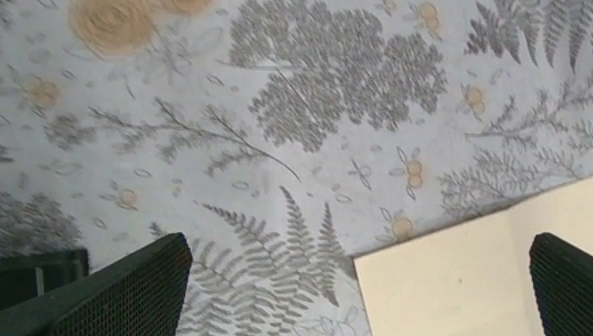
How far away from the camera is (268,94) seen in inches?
12.85

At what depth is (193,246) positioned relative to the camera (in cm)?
32.1

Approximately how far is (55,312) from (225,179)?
0.748 ft

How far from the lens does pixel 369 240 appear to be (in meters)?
0.341

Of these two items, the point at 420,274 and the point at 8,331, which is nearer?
the point at 8,331

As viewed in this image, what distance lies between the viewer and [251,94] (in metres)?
0.324

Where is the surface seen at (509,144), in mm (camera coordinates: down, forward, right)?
(-15, 358, 139)

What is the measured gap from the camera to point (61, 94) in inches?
12.05

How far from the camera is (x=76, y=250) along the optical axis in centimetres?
30.7

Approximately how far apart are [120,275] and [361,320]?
0.248 m

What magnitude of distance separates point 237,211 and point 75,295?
22.0 cm

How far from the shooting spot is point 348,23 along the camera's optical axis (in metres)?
0.334

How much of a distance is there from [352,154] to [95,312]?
24.5 centimetres

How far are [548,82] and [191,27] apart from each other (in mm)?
228

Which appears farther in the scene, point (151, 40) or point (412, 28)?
point (412, 28)

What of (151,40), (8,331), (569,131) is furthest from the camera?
(569,131)

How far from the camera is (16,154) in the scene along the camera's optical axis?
30.3 cm

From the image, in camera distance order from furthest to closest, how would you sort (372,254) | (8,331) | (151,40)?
(372,254) > (151,40) > (8,331)

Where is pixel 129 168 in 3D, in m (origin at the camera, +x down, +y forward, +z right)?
(0.000, 0.314, -0.086)

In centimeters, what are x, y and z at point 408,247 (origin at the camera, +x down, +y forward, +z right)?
(4.8, 34.4, 6.9)

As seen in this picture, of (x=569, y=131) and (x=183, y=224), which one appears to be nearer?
(x=183, y=224)

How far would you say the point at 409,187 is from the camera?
34.5 centimetres
